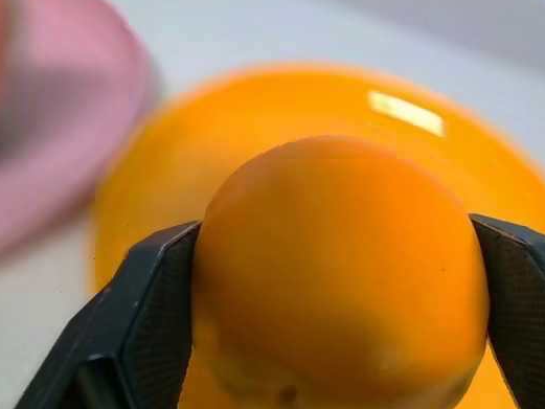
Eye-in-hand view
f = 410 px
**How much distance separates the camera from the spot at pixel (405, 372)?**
0.067 m.

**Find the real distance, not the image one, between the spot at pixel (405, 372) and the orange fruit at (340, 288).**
0.018 m.

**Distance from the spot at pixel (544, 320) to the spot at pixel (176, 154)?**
0.139 m.

